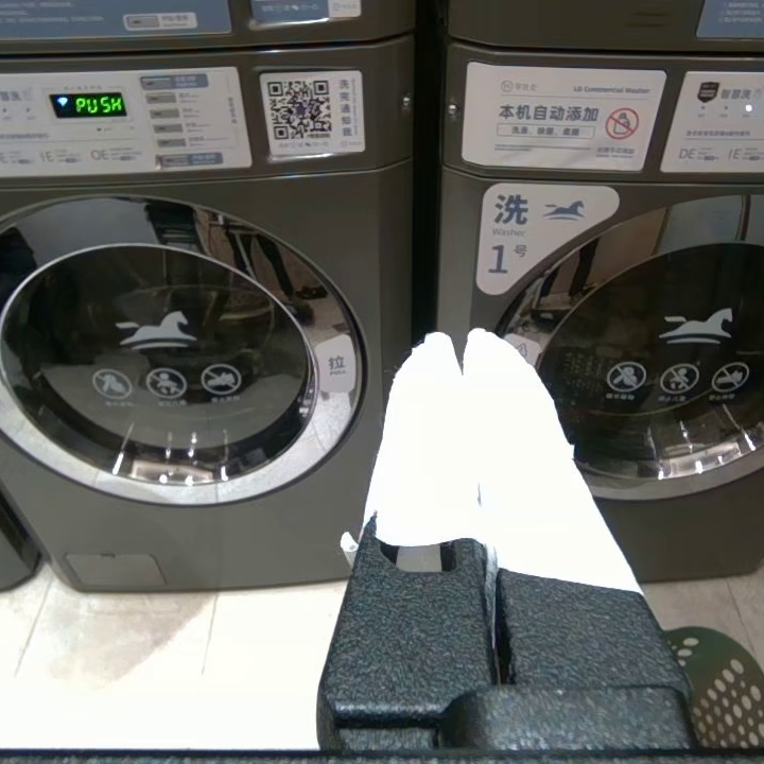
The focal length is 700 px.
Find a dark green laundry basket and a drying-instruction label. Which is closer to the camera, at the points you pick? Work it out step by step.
Dark green laundry basket: at (738, 712), depth ≈ 92.6 cm
Drying-instruction label: at (554, 118), depth ≈ 70.0 cm
Comparison: 70.0 < 92.6
Closer to the camera: drying-instruction label
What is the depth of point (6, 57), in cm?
63.9
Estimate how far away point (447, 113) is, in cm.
72.3
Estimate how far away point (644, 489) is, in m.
1.121
